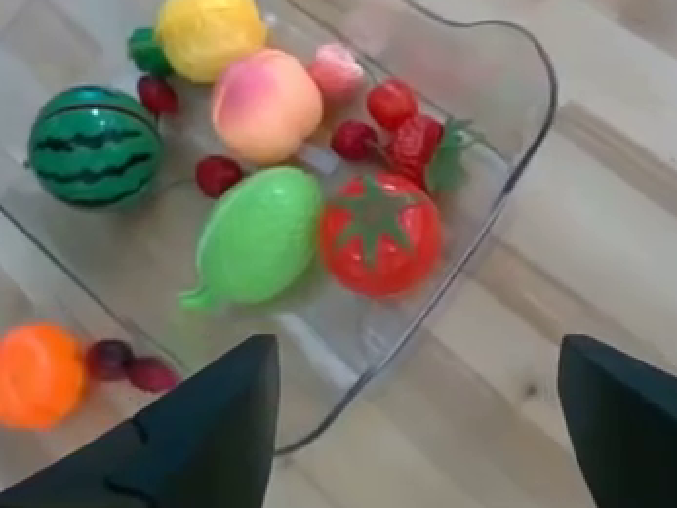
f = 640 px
Along the tool's pointing axis, how far past the tip is the tomato @ x=381, y=229? Say it as you would aloud.

Six inches

Where does the yellow fruit @ x=211, y=28 sit laterally compared with the fingertips? Say it as you would aloud.

Left by four inches

Does the green fruit @ x=254, y=247 lie on the left-hand or right-hand side of the gripper?

Left

How long is a straight line from the fingertips to the small red cherry @ x=219, y=170? Say it as you would aloud.

Nine inches

Tell me the along-axis distance from the gripper's tips to the yellow fruit @ x=211, y=28. Say it as you would aloud.

Nine inches

In the gripper's own frame, what's the up/down move from the current aim to the yellow fruit @ x=211, y=28? Say it as you would aloud.

Up by two inches

